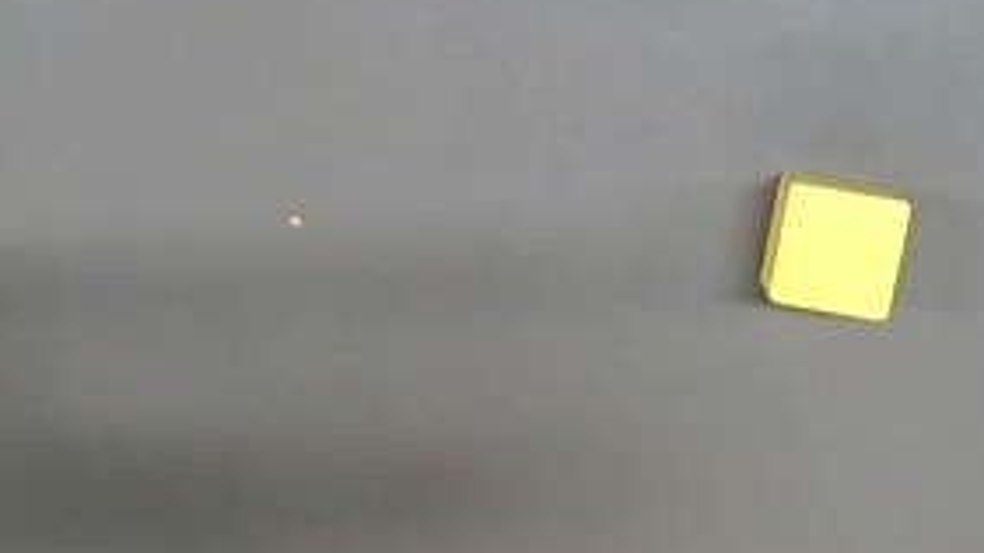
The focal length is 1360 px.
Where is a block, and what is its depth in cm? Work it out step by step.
Pixel: (838, 243)
Endpoints: (764, 235), (901, 263)
Span in pixels = √((901 - 764)² + (263 - 235)²) = 140 px
True span ≈ 5.6 cm
Distance = focal length × true span / span in pixels = 1360 × 5.6 / 140 = 54.4 cm
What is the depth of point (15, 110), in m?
0.593
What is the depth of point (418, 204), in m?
0.596
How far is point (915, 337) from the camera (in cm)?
60.0
